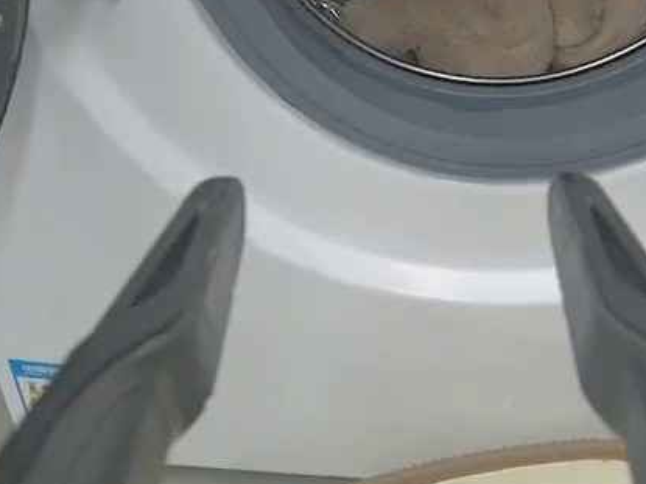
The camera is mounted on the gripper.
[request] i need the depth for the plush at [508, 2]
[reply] Approximately 60.2 cm.
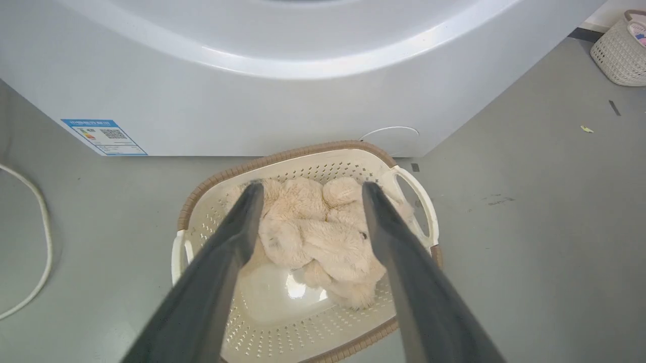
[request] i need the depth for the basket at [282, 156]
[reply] Approximately 32.9 cm.
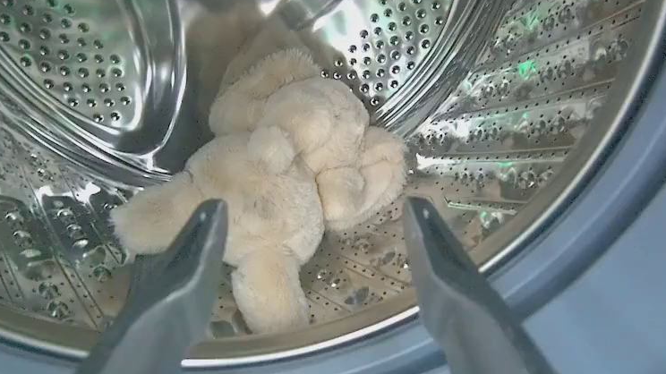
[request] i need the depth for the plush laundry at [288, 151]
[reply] Approximately 37.4 cm.
